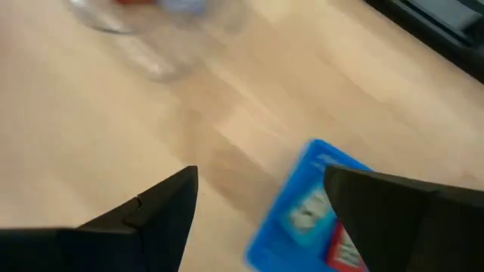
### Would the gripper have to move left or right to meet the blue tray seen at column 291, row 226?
Right, I think.

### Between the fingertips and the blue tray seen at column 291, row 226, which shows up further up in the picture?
The fingertips are further up in the picture.

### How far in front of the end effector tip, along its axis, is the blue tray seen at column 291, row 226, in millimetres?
91 mm from the fingertips.

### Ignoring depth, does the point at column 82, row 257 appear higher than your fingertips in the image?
No.

